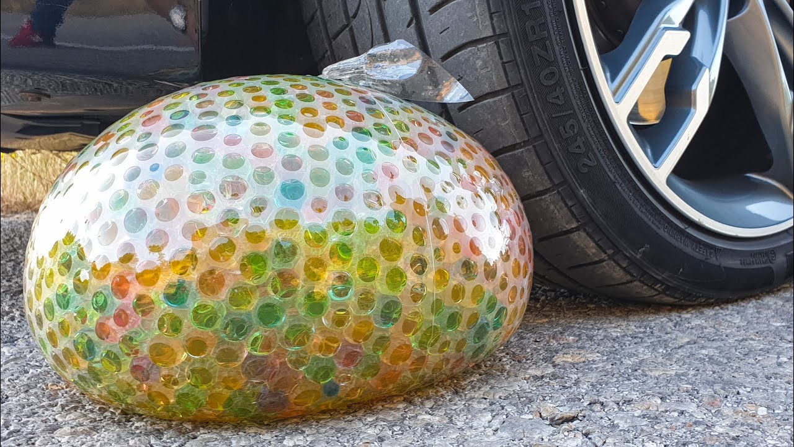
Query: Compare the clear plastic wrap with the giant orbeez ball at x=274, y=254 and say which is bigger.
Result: The giant orbeez ball.
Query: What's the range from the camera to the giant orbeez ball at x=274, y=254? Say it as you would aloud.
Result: Twenty-eight inches.
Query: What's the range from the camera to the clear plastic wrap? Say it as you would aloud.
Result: Thirty-four inches.
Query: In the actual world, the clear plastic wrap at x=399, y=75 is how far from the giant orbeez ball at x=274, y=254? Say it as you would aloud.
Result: Ten inches.
